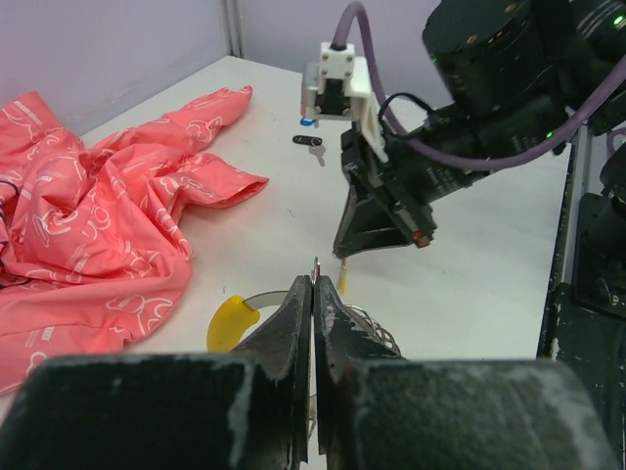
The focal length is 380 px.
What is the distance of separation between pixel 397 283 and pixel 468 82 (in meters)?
0.244

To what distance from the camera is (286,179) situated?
53.8 centimetres

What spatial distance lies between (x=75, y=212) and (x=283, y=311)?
0.346 meters

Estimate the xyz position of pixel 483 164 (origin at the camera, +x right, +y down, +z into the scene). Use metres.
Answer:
(0.109, -0.047, 0.252)

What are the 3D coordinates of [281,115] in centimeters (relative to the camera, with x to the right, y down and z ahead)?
(-6.5, -20.6, 66.1)

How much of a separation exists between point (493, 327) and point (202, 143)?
45.7cm

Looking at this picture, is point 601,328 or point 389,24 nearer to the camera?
point 601,328

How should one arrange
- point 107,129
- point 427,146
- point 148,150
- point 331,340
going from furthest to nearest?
point 107,129 → point 148,150 → point 427,146 → point 331,340

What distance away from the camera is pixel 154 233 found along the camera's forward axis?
1.242 ft

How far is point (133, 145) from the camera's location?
1.533 feet

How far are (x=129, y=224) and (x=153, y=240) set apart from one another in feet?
0.123

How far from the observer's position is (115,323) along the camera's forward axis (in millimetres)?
350

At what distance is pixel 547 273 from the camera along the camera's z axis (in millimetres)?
429

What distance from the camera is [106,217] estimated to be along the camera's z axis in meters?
0.403

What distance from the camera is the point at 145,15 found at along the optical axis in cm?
66.3

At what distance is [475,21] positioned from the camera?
19.8 centimetres

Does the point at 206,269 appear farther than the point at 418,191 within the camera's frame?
Yes

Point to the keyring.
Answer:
(233,323)
